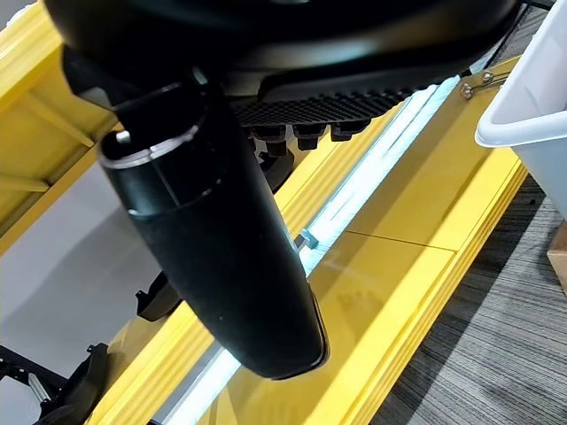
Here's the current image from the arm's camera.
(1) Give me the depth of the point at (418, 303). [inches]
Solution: Somewhere near 20.5 inches.
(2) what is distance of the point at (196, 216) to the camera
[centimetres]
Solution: Close to 6.3 centimetres.
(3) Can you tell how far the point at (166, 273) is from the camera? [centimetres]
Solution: Estimated at 7.2 centimetres.
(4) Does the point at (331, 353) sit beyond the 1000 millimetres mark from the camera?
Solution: no
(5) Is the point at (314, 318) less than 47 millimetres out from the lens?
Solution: no
